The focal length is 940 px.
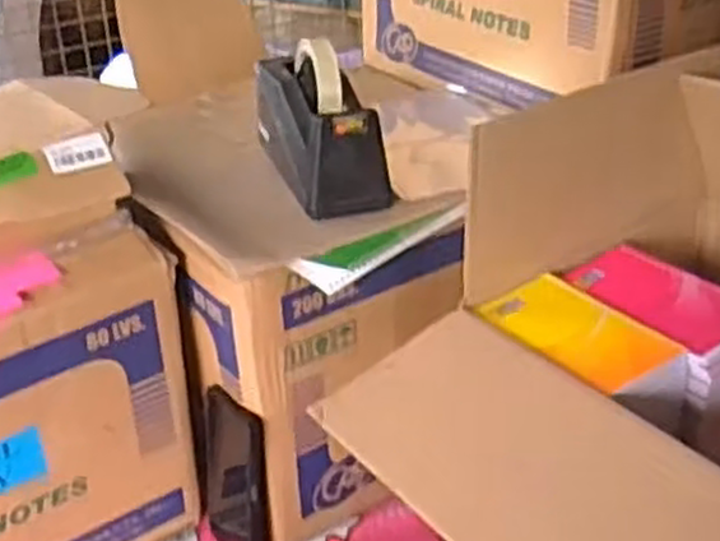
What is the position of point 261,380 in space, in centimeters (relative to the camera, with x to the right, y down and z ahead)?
(-8.3, 9.2, 79.7)

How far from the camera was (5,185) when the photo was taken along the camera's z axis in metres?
0.712

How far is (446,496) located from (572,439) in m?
0.081

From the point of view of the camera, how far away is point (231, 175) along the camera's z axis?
95.6 cm

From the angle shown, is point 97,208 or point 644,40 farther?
point 644,40

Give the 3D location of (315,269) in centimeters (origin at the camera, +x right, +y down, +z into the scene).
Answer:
(-3.5, -0.1, 74.1)

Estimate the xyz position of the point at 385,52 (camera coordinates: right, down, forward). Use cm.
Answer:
(3.1, -26.6, 114.2)

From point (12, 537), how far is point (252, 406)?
0.744 feet

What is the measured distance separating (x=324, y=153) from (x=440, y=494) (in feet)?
1.073

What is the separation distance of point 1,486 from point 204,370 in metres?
0.197

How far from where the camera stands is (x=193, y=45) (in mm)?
2000

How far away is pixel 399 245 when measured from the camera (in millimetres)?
769

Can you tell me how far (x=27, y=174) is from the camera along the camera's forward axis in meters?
0.723

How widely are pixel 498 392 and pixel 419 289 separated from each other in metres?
0.252

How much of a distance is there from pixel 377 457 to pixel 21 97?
19.20 inches

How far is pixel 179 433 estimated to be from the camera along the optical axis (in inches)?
33.40

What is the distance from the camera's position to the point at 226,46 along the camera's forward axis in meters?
2.021

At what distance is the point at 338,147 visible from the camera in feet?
2.570

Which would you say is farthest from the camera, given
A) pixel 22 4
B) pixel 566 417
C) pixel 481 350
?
pixel 22 4

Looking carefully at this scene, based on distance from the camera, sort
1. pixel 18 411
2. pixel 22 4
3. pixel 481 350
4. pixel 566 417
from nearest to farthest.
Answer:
pixel 566 417 → pixel 481 350 → pixel 18 411 → pixel 22 4

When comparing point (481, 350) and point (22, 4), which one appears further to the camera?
point (22, 4)

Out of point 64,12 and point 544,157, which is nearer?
point 544,157

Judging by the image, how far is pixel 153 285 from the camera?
0.780 m
